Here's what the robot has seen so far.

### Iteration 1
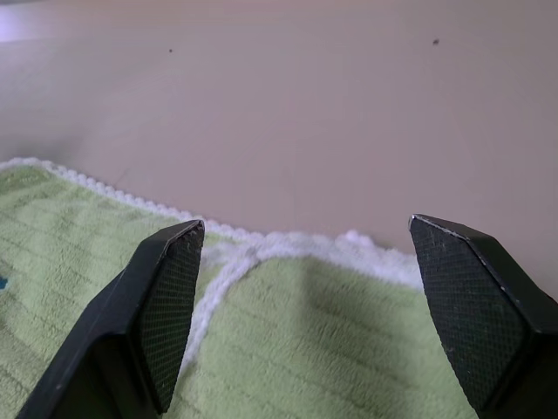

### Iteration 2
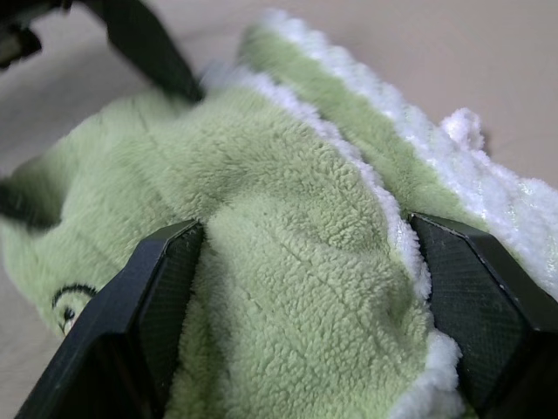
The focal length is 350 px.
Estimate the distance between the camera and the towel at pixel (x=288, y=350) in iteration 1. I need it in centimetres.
11.8
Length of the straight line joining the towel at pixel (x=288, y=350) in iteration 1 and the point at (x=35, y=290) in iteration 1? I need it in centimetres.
12.1
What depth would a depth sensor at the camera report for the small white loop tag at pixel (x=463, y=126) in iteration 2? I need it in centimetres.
11.8
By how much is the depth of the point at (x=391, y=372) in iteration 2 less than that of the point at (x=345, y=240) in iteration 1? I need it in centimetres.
7.4
